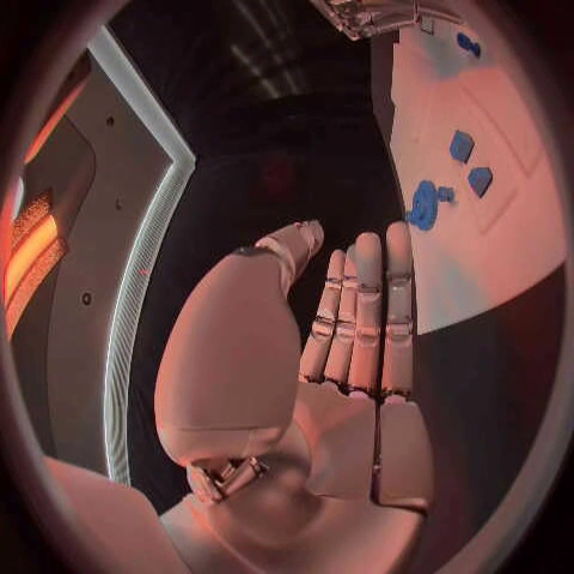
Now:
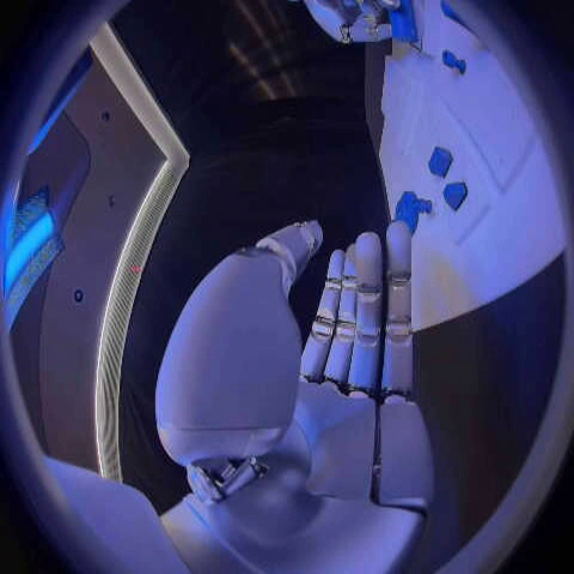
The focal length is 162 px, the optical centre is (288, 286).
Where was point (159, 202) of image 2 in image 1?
[166, 205]
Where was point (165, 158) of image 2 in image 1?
[171, 160]
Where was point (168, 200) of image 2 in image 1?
[175, 202]
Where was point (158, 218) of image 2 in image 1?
[165, 220]
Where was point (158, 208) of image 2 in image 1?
[165, 211]
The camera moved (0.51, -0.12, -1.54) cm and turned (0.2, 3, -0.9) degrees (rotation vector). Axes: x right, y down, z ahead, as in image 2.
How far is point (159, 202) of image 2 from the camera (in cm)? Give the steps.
Match in image 1: (166, 205)
Lens distortion: too large to triangulate
Estimated depth ≈ 137.6 cm
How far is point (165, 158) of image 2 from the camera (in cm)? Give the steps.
Match in image 1: (171, 160)
Lens distortion: too large to triangulate
Estimated depth ≈ 133.6 cm
